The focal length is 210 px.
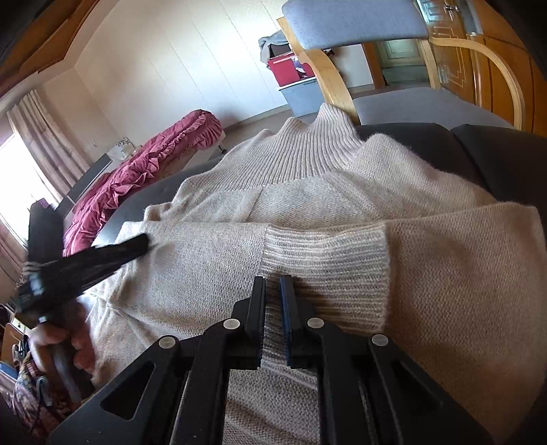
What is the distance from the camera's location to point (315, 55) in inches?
10.09

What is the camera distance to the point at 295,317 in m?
0.082

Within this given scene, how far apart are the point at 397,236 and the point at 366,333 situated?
5.1 centimetres

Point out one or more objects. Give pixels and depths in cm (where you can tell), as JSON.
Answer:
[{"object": "crumpled red bedspread", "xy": [143, 170], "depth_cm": 105.9}, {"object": "dark grey sofa", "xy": [505, 157]}, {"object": "wooden chair", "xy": [359, 30]}]

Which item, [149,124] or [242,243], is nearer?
[242,243]

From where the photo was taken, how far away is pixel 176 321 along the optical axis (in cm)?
14.3

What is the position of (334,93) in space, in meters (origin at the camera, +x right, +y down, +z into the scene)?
(0.097, -0.199, 0.254)

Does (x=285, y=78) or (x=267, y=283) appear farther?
(x=285, y=78)

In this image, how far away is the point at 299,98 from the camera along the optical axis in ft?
5.512

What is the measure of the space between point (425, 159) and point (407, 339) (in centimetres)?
16.5

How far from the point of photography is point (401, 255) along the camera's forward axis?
0.090m

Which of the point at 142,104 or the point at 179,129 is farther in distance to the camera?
the point at 142,104

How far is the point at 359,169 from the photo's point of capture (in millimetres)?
158

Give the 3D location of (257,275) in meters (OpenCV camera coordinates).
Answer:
(-0.007, 0.029, 0.130)

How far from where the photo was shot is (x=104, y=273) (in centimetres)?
18.8

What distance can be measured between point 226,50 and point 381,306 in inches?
102.47

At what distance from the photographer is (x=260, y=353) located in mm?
67

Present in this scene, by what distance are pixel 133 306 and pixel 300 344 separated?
0.198m
